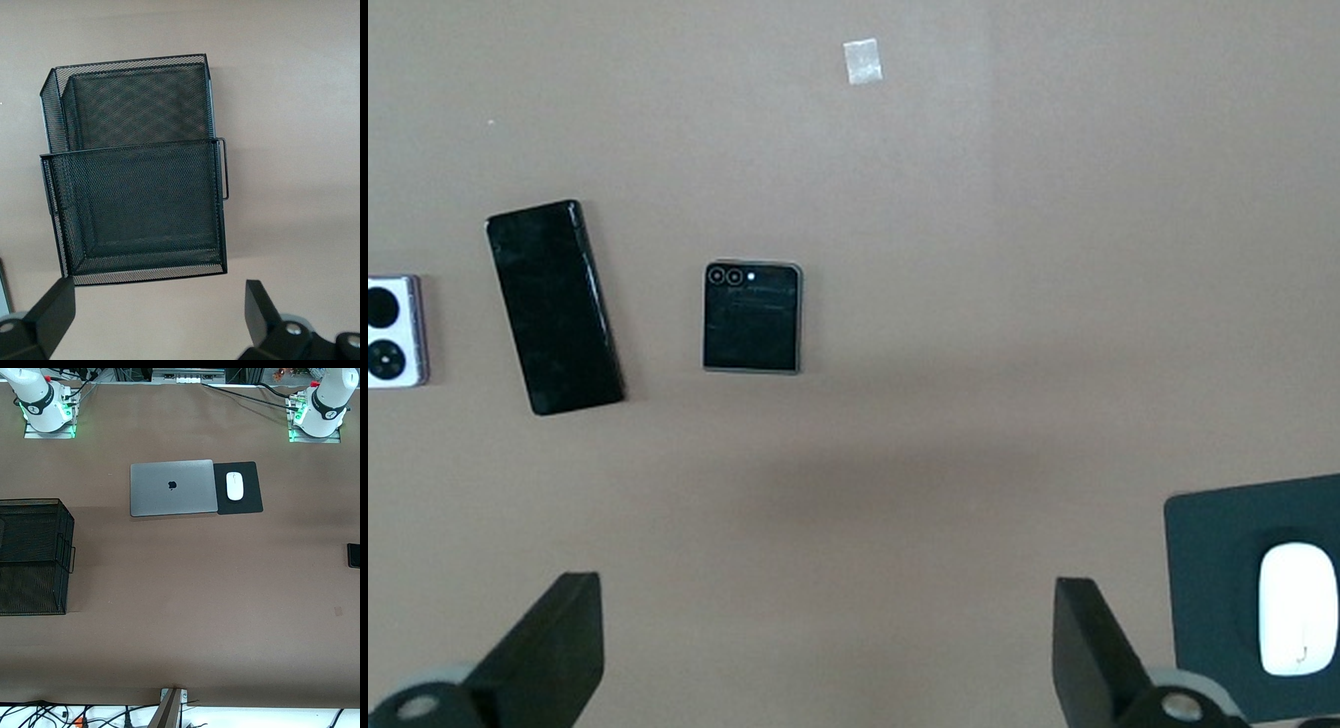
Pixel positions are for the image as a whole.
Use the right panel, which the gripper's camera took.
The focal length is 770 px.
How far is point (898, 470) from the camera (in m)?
0.60
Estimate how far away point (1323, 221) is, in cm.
56.7
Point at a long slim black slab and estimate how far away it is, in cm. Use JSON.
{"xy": [554, 309], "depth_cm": 57.7}
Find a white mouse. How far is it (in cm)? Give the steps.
Pixel: (1297, 608)
Opposite edges: (1259, 609), (1339, 609)
Size in pixels = 1339 - 1259 = 80 px
Physical size ≈ 6.0 cm
Distance = focal length × physical size / size in pixels = 770 × 6.0 / 80 = 57.8 cm
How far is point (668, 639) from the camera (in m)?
0.62
